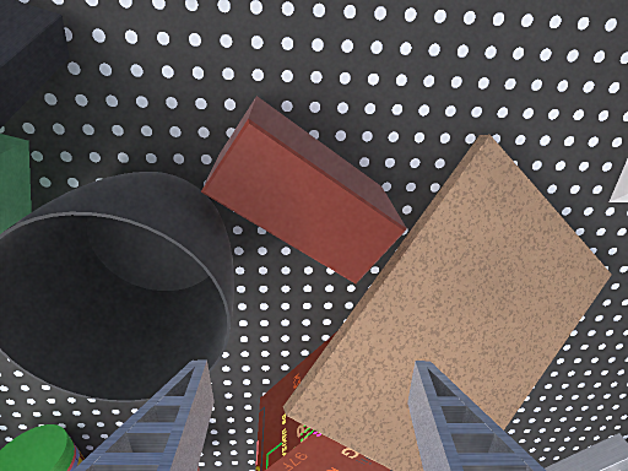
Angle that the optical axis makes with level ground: 61 degrees
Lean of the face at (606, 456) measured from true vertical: 0 degrees
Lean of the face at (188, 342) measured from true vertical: 6 degrees
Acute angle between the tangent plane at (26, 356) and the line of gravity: 1 degree
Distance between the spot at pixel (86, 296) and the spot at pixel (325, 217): 16 centimeters
